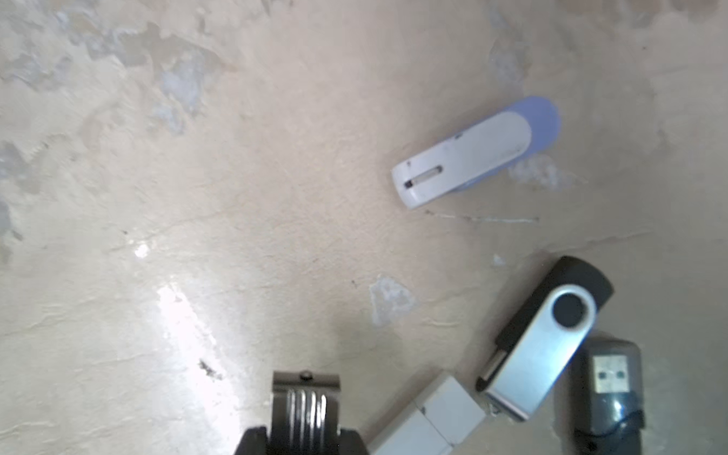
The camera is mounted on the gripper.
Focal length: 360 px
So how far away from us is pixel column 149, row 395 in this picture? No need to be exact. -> Approximately 12 cm.
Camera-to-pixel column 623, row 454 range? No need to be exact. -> Approximately 14 cm.
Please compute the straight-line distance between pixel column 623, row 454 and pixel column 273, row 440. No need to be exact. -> Approximately 13 cm.
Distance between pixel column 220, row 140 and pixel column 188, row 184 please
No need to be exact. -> Approximately 2 cm.
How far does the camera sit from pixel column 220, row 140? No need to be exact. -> Approximately 13 cm.
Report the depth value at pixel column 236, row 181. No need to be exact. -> Approximately 13 cm.
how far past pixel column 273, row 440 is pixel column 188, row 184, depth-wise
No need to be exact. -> Approximately 5 cm.
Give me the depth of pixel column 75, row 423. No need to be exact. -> Approximately 12 cm.
